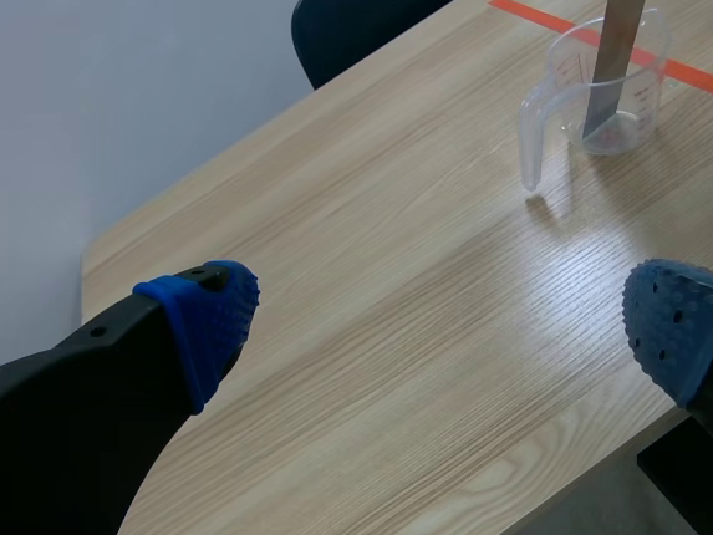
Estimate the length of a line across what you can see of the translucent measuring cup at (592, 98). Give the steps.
Physical size ≈ 11.0 cm
Endpoints: (565, 33), (615, 153)
Size in the image = √((615 − 565)² + (153 − 33)²) = 130 px
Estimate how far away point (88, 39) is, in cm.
69.4
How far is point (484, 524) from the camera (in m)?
0.285
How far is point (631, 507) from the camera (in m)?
0.885
